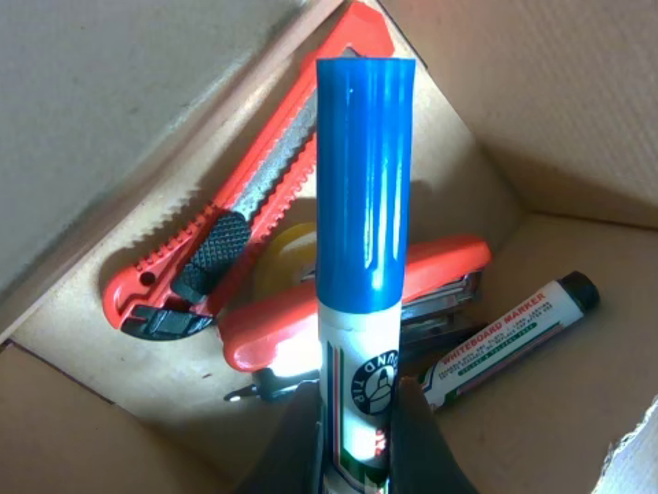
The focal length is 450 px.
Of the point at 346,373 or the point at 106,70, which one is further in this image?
the point at 106,70

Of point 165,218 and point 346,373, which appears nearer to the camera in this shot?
point 346,373

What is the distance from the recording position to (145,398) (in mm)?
176

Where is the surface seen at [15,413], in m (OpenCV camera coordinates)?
(-0.093, 0.050, 0.135)

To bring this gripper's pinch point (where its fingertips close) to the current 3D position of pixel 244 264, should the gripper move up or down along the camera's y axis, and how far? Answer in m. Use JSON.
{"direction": "up", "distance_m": 0.027}

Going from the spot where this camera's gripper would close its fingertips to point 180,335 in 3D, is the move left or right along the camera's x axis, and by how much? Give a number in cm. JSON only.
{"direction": "left", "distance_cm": 5.8}

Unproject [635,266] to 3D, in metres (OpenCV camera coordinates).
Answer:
(0.107, 0.007, 0.150)

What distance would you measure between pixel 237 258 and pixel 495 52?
11.5 cm

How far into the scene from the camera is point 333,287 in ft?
0.238

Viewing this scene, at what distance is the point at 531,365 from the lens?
157 millimetres

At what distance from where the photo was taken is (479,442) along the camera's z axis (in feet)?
0.499

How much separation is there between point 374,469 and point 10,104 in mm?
155

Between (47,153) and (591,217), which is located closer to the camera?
(47,153)

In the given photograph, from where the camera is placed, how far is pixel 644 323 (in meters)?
0.136

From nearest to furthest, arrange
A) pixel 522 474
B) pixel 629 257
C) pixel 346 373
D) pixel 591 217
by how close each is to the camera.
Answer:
pixel 346 373 < pixel 522 474 < pixel 629 257 < pixel 591 217

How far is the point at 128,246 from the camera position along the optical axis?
0.164 meters

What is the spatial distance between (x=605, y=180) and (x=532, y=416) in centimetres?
8.6

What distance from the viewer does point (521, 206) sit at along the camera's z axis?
0.691ft

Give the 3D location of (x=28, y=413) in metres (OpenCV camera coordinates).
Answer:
(-0.092, 0.051, 0.138)

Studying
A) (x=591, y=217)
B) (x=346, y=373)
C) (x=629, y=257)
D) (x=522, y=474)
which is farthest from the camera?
(x=591, y=217)

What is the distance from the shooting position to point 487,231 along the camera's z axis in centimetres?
20.9

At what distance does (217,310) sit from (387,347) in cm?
10.7

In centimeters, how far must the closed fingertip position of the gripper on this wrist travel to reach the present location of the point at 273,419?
11.2

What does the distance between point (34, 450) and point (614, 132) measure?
0.197m

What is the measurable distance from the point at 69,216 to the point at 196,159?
0.155 ft

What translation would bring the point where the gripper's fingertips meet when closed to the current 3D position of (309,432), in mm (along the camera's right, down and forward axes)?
(-6, -4, -24)

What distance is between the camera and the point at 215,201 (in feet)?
0.539
